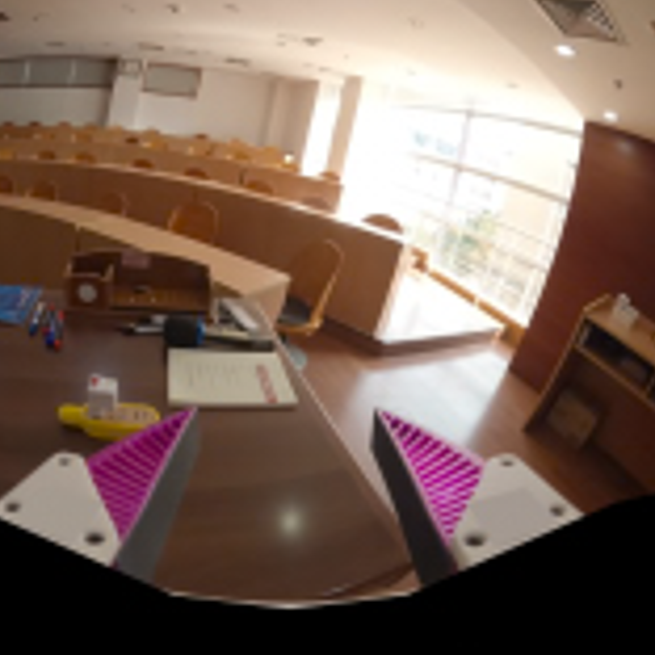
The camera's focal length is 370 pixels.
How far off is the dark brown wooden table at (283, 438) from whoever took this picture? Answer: 0.65 m
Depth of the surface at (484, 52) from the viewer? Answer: 1.92 m
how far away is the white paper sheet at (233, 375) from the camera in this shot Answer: 0.76 m
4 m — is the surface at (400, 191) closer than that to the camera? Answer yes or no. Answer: no
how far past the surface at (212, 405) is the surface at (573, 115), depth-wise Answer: 1.77 m
